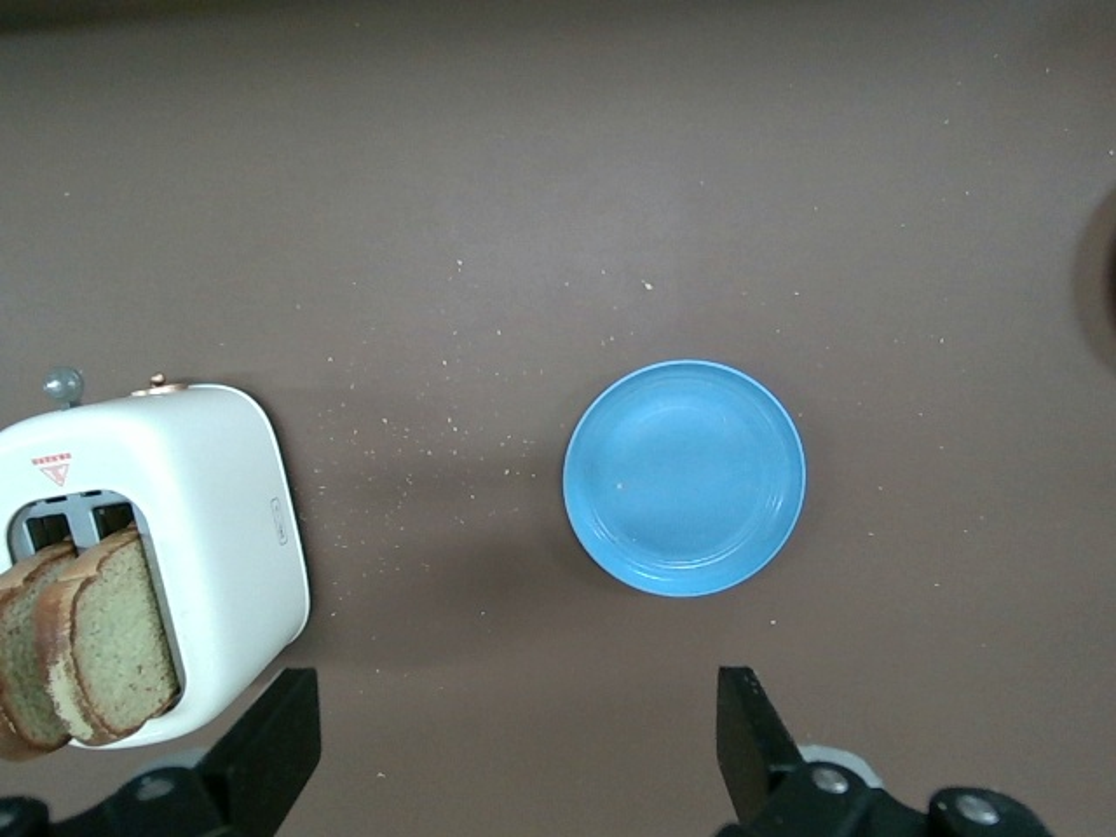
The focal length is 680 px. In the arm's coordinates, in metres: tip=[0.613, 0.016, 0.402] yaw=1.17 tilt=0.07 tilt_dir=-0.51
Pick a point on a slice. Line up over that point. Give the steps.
Slice: at (107, 661)
Spot straight below the gripper: (555, 423)
Error right in the image ~ -0.248 m
Error up in the image ~ -0.095 m
Image right, in the arm's axes = (cos(yaw), sin(yaw)) = (cos(1.17), sin(1.17)) = (0.390, 0.921)
Image up, in the arm's axes = (-sin(yaw), cos(yaw)) = (-0.921, 0.390)
Move = error right * image right + error up * image up = -0.248 * (0.390, 0.921) + (-0.095) * (-0.921, 0.390) = (-0.009, -0.265) m
New position = tip + move = (0.613, 0.016) + (-0.009, -0.265) = (0.604, -0.249) m
Length of the move = sqrt((-0.009)**2 + (-0.265)**2) = 0.265 m
Already lined up (within 0.02 m)? 0.265 >= 0.02, so no
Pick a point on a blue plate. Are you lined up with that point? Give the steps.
Blue plate: at (684, 478)
Spot straight below the gripper: (555, 423)
Error right in the image ~ 0.107 m
Error up in the image ~ -0.048 m
Image right, in the arm's axes = (cos(yaw), sin(yaw)) = (cos(1.17), sin(1.17)) = (0.390, 0.921)
Image up, in the arm's axes = (-sin(yaw), cos(yaw)) = (-0.921, 0.390)
Move = error right * image right + error up * image up = 0.107 * (0.390, 0.921) + (-0.048) * (-0.921, 0.390) = (0.086, 0.080) m
New position = tip + move = (0.613, 0.016) + (0.086, 0.080) = (0.699, 0.096) m
Length of the move = sqrt(0.086**2 + 0.080**2) = 0.117 m
Lined up (within 0.02 m)? 0.117 >= 0.02, so no
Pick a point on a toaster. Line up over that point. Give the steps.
Toaster: at (180, 461)
Spot straight below the gripper: (555, 423)
Error right in the image ~ -0.233 m
Error up in the image ~ 0.004 m
Image right, in the arm's axes = (cos(yaw), sin(yaw)) = (cos(1.17), sin(1.17)) = (0.390, 0.921)
Image up, in the arm's axes = (-sin(yaw), cos(yaw)) = (-0.921, 0.390)
Move = error right * image right + error up * image up = -0.233 * (0.390, 0.921) + 0.004 * (-0.921, 0.390) = (-0.095, -0.213) m
New position = tip + move = (0.613, 0.016) + (-0.095, -0.213) = (0.518, -0.197) m
Length of the move = sqrt((-0.095)**2 + (-0.213)**2) = 0.233 m
Already lined up (within 0.02 m)? 0.233 >= 0.02, so no
